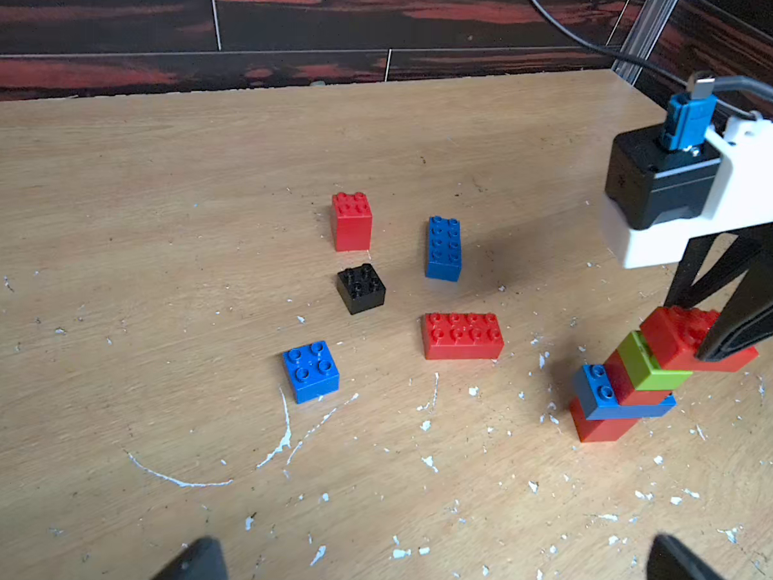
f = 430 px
Q1. What gripper opening do I need for the blue square brick at column 313, row 372?
(A) 20 mm (B) 32 mm
A1. B

Q2. Which object lies further away from the lens, the small red brick at column 351, row 220 or the top red brick at column 675, row 335?
(A) the top red brick (B) the small red brick
A2. B

Q3. Find the distance between the red oblong brick at column 461, row 335 and the camera.
(A) 520 mm (B) 350 mm
A3. B

Q4. Pick the farther one: the black square brick at column 362, row 288 or the blue square brick at column 313, row 372.
(A) the blue square brick (B) the black square brick
A4. B

Q5. i need the depth for the blue oblong brick at column 443, row 249
(A) 410 mm (B) 225 mm
A5. A

